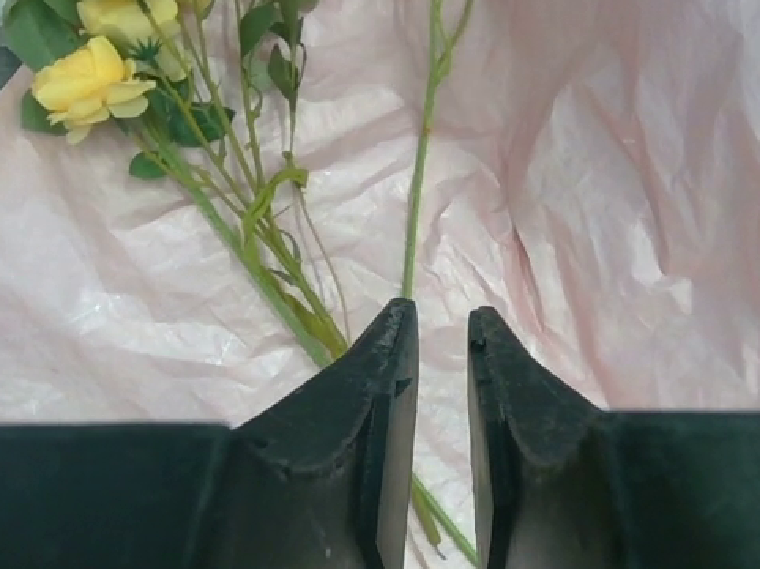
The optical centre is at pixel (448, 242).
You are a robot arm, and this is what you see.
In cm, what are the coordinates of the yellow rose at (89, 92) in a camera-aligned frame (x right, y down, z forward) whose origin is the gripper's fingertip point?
(-18.6, -9.7, 20.6)
